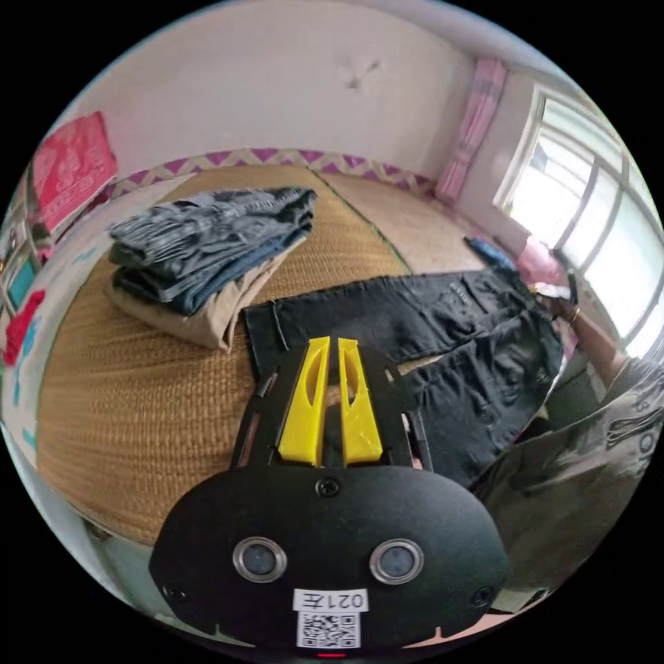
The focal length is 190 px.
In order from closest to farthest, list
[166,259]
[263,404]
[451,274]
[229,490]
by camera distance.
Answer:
1. [229,490]
2. [263,404]
3. [166,259]
4. [451,274]

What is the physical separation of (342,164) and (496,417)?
2401mm

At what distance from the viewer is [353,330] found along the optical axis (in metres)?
0.372

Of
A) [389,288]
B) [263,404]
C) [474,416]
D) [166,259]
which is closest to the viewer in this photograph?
[263,404]

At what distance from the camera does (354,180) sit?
1447mm

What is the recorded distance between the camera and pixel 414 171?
1.759 m

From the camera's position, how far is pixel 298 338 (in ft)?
1.106

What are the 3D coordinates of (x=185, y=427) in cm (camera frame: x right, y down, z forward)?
(-21.8, 13.0, 22.0)

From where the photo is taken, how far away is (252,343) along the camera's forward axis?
0.318 m

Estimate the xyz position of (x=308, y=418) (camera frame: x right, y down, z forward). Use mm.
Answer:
(-10, 32, 74)

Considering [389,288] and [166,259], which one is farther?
[389,288]

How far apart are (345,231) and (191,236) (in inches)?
20.77

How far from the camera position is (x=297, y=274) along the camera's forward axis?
0.447m

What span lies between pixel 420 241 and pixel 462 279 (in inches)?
11.01

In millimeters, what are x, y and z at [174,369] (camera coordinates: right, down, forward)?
(-270, 51, 266)

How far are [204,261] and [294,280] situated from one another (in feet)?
0.676

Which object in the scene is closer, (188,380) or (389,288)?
(188,380)

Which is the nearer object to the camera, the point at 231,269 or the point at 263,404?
the point at 263,404

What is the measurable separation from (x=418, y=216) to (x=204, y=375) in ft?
4.585

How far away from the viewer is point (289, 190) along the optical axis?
15.98 inches

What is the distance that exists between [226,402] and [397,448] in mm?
273

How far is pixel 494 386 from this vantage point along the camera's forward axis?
0.352m

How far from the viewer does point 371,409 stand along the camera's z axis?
0.253ft
